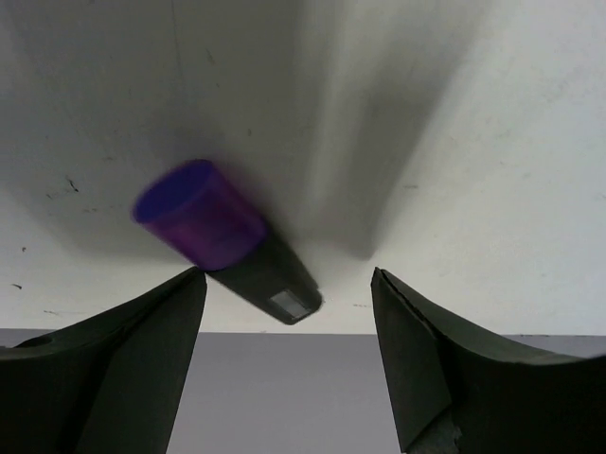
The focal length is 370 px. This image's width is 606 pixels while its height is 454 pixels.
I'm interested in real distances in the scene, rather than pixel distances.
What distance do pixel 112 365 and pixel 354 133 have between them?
0.078 meters

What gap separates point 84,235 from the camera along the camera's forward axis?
13.7 cm

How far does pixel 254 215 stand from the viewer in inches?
4.76

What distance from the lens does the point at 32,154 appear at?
0.099 m

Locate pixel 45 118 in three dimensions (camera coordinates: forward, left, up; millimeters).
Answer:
(89, 62, 28)

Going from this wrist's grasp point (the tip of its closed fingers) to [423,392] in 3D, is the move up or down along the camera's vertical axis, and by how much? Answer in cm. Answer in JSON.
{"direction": "down", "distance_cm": 2.1}

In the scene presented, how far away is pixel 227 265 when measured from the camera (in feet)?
0.394

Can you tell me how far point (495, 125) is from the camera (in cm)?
9.7

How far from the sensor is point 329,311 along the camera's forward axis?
225 millimetres

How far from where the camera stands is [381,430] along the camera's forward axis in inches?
10.74

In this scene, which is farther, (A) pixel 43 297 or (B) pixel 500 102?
(A) pixel 43 297

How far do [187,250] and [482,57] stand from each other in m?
0.091

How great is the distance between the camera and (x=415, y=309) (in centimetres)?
9.8

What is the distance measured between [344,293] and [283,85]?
5.31 inches

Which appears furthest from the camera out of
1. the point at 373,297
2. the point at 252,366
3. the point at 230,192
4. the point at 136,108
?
the point at 252,366

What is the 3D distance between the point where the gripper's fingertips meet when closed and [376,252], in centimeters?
3.9

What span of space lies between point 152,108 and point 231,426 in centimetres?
23.7

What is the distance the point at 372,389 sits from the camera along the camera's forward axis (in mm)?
284

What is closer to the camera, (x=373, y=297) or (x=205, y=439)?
(x=373, y=297)

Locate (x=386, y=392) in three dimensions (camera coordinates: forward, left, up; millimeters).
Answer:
(283, -64, -122)

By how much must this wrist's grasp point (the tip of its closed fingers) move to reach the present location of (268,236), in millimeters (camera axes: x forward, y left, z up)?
(-18, 6, 15)

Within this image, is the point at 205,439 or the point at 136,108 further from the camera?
the point at 205,439

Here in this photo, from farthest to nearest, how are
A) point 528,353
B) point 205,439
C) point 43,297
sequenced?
point 205,439
point 43,297
point 528,353

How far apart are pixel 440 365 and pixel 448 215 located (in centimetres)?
7.3

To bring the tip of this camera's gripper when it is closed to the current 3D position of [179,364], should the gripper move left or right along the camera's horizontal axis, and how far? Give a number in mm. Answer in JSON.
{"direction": "left", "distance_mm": 34}

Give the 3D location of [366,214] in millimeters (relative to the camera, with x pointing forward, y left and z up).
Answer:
(132, -23, 6)

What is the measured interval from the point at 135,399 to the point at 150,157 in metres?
0.063
